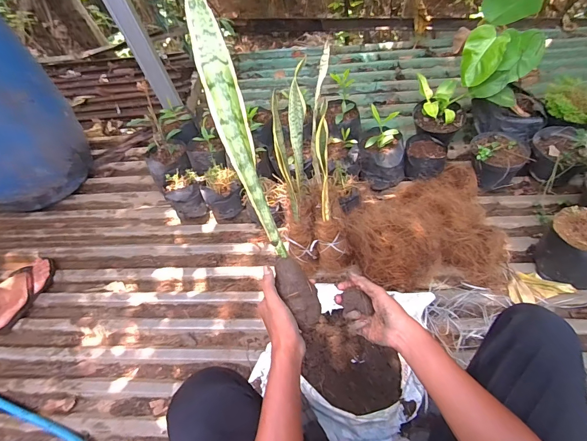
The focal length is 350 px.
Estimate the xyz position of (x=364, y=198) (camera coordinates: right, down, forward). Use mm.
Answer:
(230, -72, 1099)

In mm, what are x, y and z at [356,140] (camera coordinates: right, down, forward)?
(203, -253, 1088)

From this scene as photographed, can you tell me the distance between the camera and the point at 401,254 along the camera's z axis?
2.923ft

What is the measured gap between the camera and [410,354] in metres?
0.514

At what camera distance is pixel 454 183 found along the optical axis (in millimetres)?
1000

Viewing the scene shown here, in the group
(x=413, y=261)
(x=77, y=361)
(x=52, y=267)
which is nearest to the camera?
(x=413, y=261)

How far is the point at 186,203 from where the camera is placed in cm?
116.8

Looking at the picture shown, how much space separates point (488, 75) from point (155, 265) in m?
1.151

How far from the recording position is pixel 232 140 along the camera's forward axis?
0.526 m

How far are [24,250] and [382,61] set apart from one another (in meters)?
1.590

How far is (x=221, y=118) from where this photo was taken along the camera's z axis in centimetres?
52.2

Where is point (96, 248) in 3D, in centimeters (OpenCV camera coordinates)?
(-64.2, 9.3, 120.6)

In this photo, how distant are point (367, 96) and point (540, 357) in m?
1.211

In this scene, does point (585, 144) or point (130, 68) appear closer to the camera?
point (585, 144)

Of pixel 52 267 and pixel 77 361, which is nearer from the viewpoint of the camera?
pixel 77 361

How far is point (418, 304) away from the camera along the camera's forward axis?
0.831 meters

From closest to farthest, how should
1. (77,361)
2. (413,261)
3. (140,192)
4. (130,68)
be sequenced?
(413,261), (77,361), (140,192), (130,68)

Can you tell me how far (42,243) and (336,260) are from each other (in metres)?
0.999

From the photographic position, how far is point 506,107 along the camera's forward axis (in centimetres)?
101.8

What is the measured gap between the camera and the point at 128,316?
3.433ft

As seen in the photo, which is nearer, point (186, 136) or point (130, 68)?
point (186, 136)

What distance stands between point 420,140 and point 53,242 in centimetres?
126.5

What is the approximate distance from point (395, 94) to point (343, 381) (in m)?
1.133
